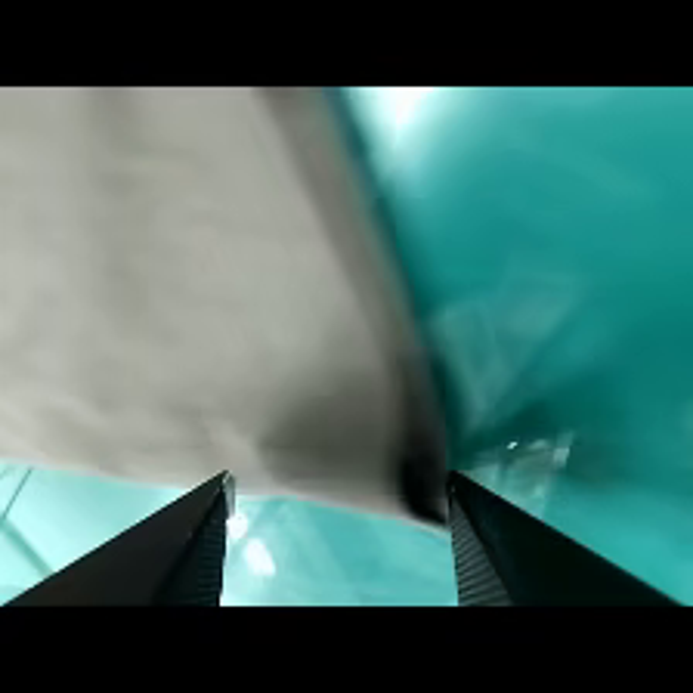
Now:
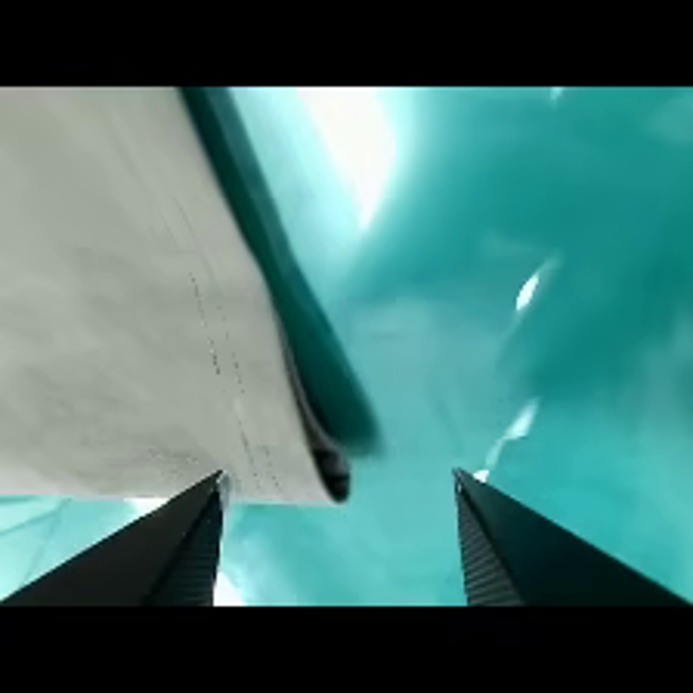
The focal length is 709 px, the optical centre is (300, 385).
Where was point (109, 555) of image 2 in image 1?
on the gripper
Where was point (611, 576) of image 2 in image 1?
on the gripper
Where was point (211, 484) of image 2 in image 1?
on the gripper
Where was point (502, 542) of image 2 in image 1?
on the gripper
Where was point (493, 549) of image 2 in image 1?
on the gripper
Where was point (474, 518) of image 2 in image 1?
on the gripper
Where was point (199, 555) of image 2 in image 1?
on the gripper
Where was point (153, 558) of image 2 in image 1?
on the gripper
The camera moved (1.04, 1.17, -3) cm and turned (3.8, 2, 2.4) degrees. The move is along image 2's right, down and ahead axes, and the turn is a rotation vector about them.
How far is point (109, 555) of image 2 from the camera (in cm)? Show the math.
Match in image 1: it moves with the camera, so can't triangulate
Estimated depth ≈ 11.9 cm
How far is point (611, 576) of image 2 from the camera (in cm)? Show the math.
Match in image 1: it moves with the camera, so can't triangulate
Estimated depth ≈ 11.5 cm
